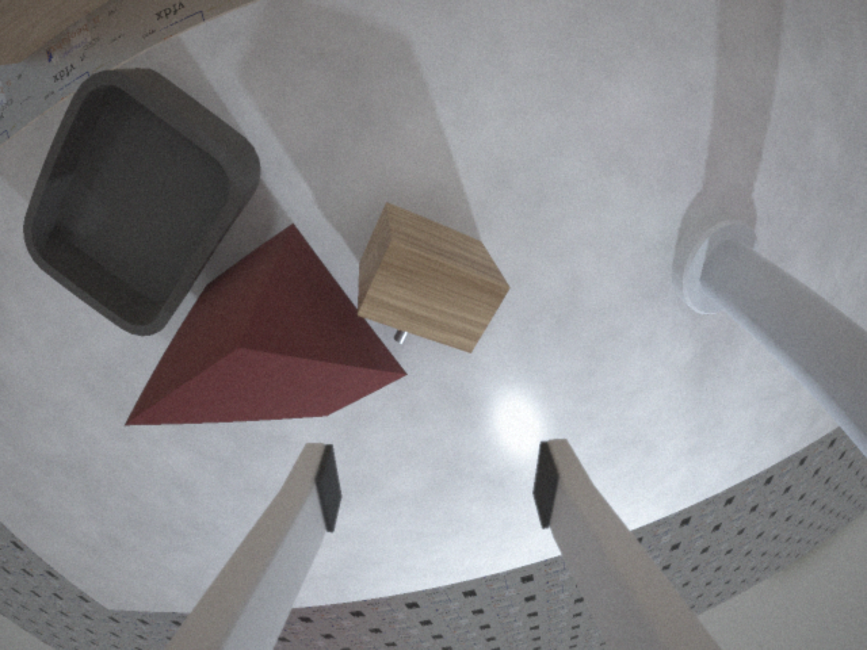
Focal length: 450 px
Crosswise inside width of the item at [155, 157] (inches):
4
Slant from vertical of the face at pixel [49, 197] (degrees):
1
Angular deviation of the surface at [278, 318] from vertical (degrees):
0
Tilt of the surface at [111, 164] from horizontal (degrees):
0
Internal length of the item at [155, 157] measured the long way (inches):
5
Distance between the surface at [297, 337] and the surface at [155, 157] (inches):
6
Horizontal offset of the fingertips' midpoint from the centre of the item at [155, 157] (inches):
7
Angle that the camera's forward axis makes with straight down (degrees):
32
